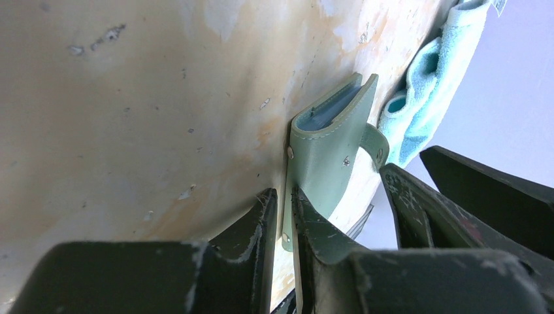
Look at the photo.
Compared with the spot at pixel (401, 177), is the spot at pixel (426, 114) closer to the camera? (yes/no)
no
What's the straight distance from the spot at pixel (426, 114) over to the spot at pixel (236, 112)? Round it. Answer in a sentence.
It's about 13 in.
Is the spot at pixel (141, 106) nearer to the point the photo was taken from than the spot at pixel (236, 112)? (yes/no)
yes
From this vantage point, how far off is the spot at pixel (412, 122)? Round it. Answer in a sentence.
It's 15 in away.
